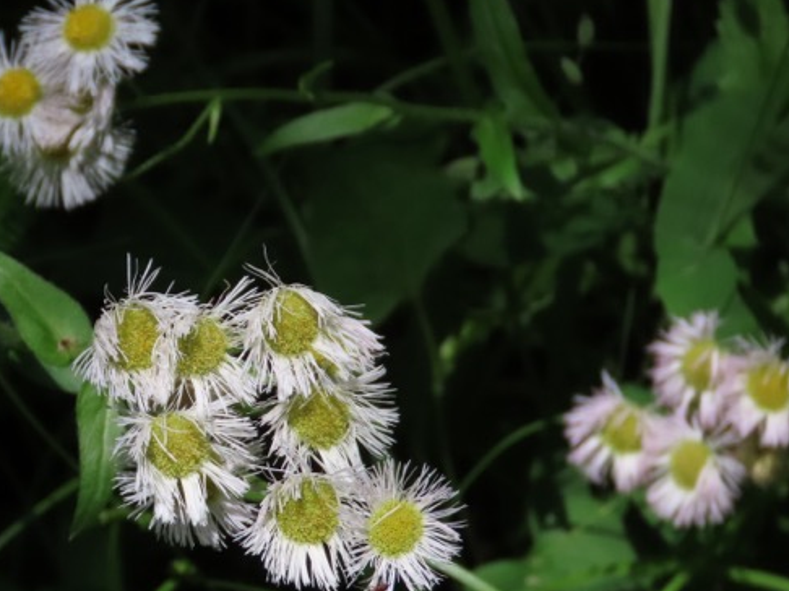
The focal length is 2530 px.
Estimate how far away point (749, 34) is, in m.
0.413
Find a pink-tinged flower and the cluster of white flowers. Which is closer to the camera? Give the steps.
Pink-tinged flower: pixel (609, 437), depth ≈ 40.1 cm
Cluster of white flowers: pixel (268, 434), depth ≈ 34.3 cm
Comparison: 34.3 < 40.1
Closer to the camera: cluster of white flowers
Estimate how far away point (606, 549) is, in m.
0.417
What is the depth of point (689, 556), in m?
0.409
